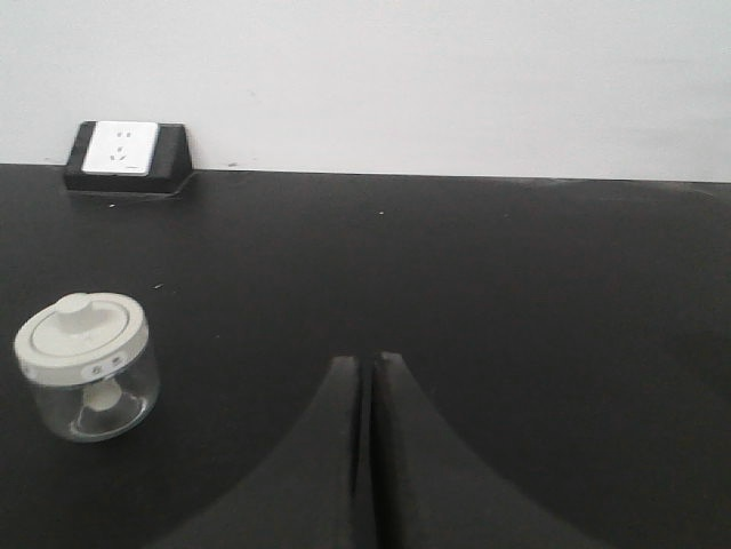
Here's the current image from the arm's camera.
camera depth of the spot at pixel (61,358): 14.1 inches
the spot at pixel (22,309) observed depth: 21.3 inches
the spot at pixel (22,309) distance from the spot at pixel (221,192): 11.6 inches
the spot at pixel (490,432) z-depth: 16.6 inches
measured depth of the spot at pixel (221,192): 30.3 inches
lens-to-spot at pixel (125,447) distance: 15.9 inches
